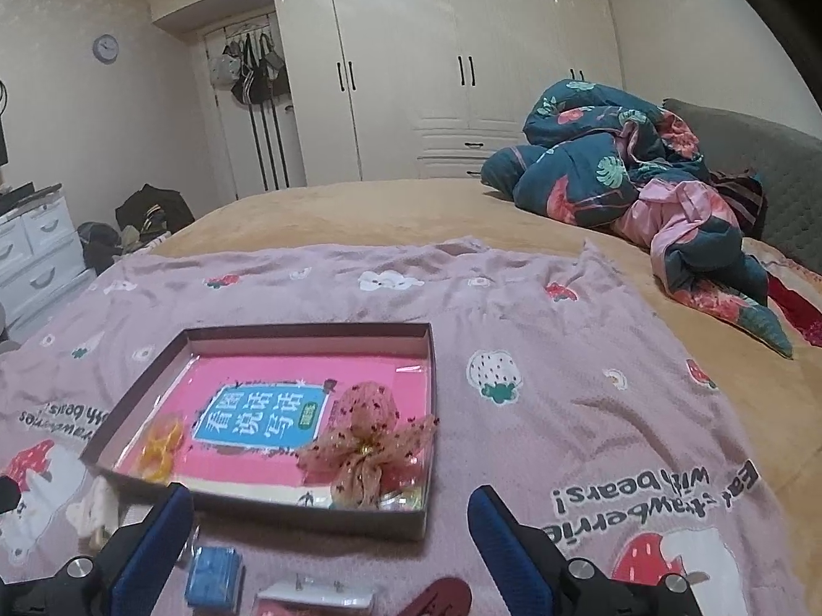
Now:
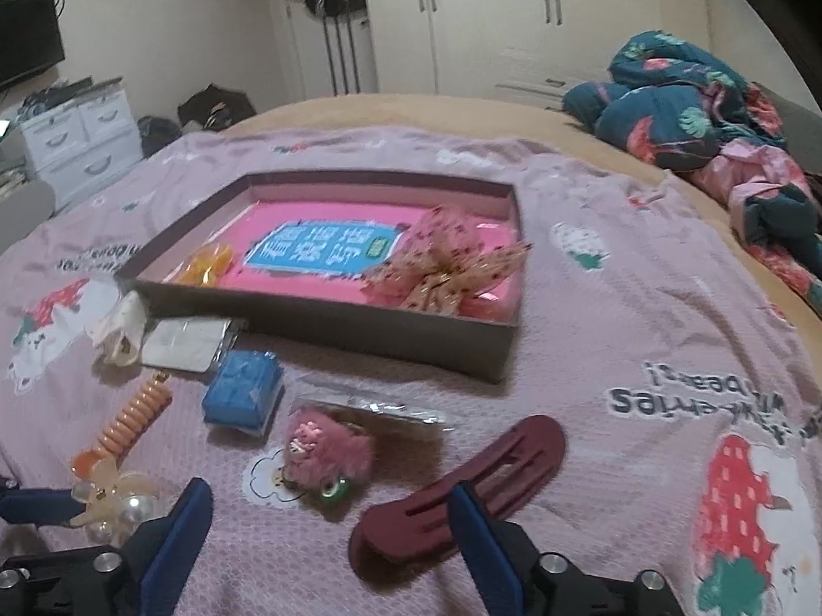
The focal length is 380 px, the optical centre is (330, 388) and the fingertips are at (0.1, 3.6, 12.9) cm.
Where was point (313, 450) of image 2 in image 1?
out of view
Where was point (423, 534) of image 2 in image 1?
out of view
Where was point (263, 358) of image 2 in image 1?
[224, 554]
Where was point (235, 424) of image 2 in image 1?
[212, 606]
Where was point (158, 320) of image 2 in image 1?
[128, 505]
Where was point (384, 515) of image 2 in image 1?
out of view
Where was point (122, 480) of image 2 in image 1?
out of view
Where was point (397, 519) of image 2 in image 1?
out of view
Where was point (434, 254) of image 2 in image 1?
[356, 432]
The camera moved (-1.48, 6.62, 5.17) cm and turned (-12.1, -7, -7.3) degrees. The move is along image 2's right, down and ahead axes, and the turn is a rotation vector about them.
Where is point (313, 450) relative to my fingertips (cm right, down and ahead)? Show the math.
Same point in image 1: out of view, so can't triangulate
Depth: about 15.1 cm
Right of the camera = (x - centre x) * depth / focal length = (313 - 330) * 15.1 / 380 = -0.7 cm
Down from the camera = (y - centre y) * depth / focal length = (450 - 388) * 15.1 / 380 = 2.5 cm
Offset = (right, down, depth) - fingertips = (-0.7, 2.5, 15.1) - (0.1, 3.6, 12.9) = (-0.8, -1.1, 2.2) cm
Between the fingers? no
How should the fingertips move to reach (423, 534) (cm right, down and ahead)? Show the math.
Same point in image 1: out of view, so can't triangulate
Depth: about 13.0 cm
Right of the camera: about 3.4 cm
Down from the camera: about 5.4 cm
Offset = (right, down, depth) - fingertips = (3.4, 5.4, 13.0) - (0.1, 3.6, 12.9) = (3.3, 1.8, 0.1) cm
Between the fingers? maybe
